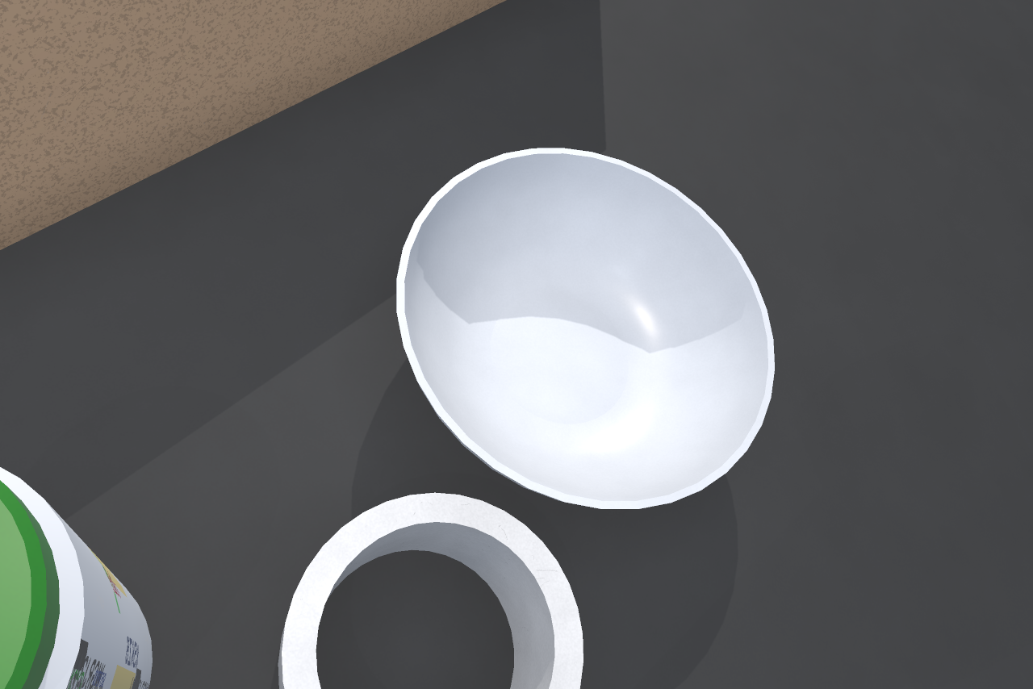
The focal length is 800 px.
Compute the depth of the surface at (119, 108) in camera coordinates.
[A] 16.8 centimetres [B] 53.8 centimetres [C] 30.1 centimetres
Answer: C
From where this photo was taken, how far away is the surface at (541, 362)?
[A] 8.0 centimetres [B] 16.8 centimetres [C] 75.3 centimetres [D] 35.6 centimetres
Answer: D
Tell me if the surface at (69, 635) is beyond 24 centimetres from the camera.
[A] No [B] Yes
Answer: A
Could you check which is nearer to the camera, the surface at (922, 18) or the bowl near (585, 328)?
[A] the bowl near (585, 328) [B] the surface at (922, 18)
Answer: A
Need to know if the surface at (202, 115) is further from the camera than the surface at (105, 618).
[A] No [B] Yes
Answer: B
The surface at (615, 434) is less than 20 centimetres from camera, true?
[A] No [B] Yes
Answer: A
